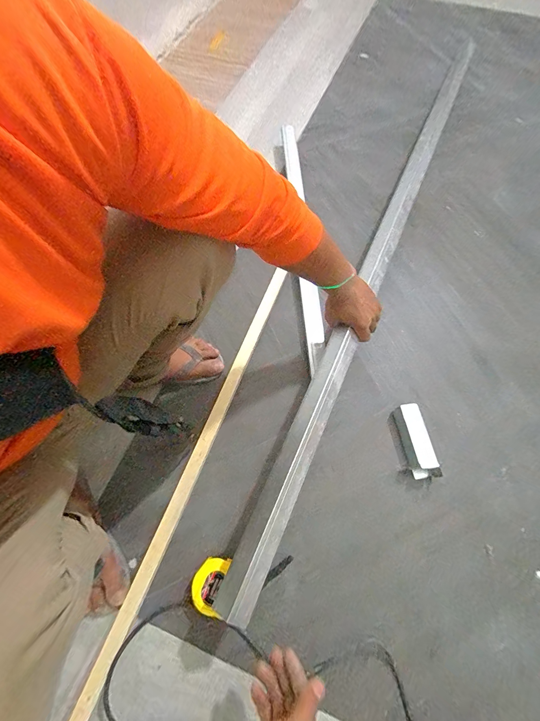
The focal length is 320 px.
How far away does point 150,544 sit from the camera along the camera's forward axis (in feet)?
1.854

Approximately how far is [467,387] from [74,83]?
0.755 metres

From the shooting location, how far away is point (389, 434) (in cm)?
64.5

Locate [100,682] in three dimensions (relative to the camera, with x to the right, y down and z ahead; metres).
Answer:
(-0.259, 0.493, 0.485)

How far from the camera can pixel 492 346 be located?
2.312ft

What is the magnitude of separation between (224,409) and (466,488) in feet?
1.612

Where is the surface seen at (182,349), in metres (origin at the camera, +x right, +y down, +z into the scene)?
(-0.185, -0.023, 0.670)

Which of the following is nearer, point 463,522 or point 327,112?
point 463,522

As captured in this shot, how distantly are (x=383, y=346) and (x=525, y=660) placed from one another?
0.570 meters

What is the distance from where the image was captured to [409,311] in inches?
30.11

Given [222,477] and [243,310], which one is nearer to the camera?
[222,477]

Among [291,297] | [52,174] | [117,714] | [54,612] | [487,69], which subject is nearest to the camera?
[52,174]

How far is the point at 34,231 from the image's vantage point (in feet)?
0.676

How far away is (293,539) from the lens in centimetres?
56.9

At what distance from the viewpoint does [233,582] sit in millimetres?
435

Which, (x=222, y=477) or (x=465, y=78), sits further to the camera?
(x=465, y=78)

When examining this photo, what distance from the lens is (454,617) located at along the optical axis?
0.520m

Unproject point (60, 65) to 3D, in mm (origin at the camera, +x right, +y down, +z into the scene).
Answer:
(-116, -163, 175)

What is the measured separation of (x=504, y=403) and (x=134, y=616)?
795 millimetres

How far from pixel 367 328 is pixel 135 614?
0.624m

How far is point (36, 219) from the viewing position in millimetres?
203

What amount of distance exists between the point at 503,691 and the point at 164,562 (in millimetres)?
568

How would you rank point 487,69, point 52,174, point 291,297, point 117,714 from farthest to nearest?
point 487,69 → point 291,297 → point 117,714 → point 52,174
